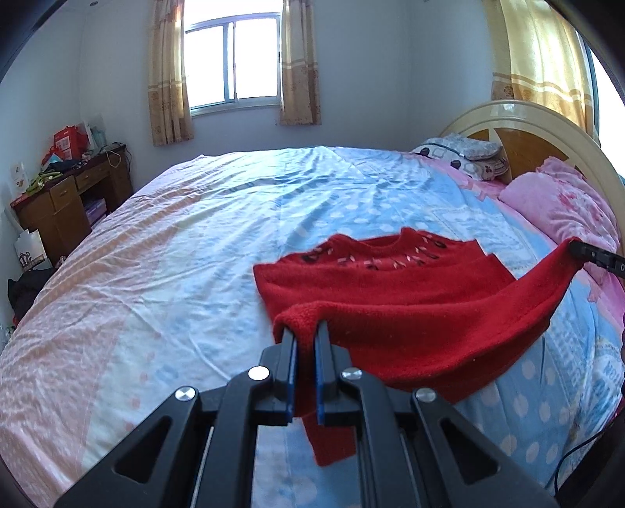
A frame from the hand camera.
Operator: How far back from the surface at 498,271 is the surface at 384,151 along the optical axis?
Robot: Roughly 95.1 centimeters farther from the camera.
Operator: Which is nearest the camera out of the surface at 353,161 and the surface at 281,328?
Robot: I'd say the surface at 281,328.
Operator: Guess how far the surface at 171,82 is from the lens.
Robot: 133.4 centimeters, roughly.
Operator: Would you say the surface at 398,420 is behind the surface at 261,270, depth-wise, from the camera's view? True or false?
Robot: False.
